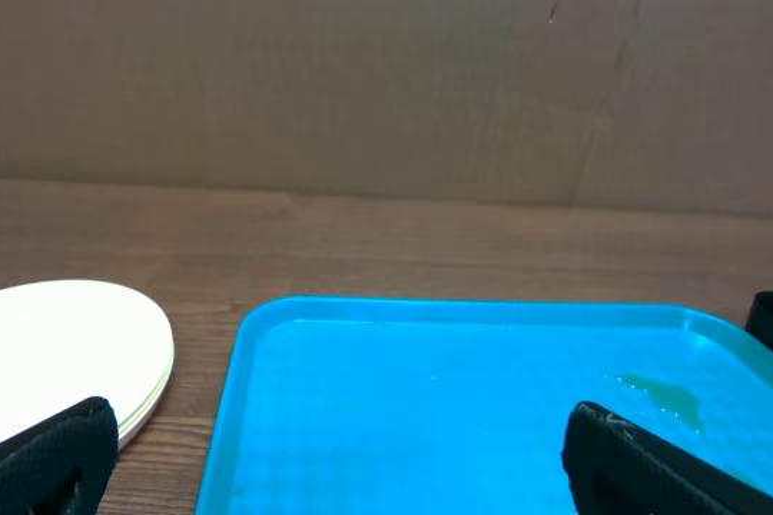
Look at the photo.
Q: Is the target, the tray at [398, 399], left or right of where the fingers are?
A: right
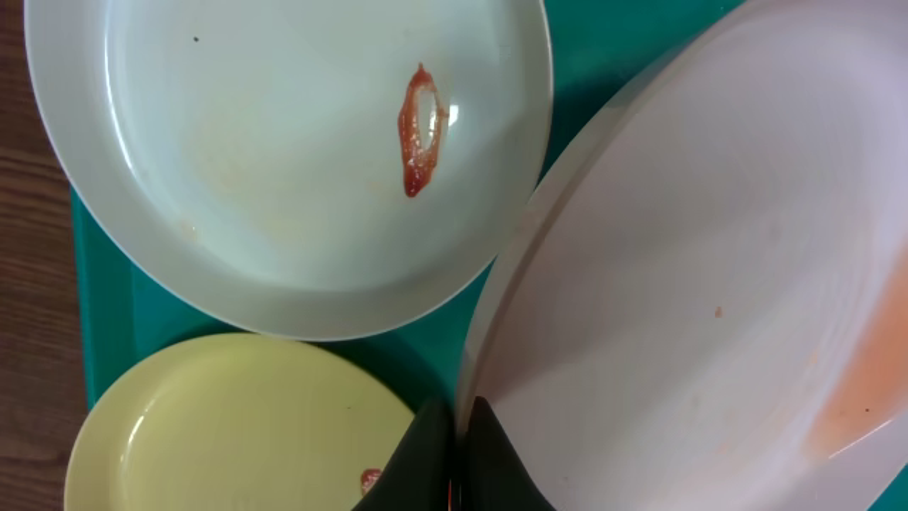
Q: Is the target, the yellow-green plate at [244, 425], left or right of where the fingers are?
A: left
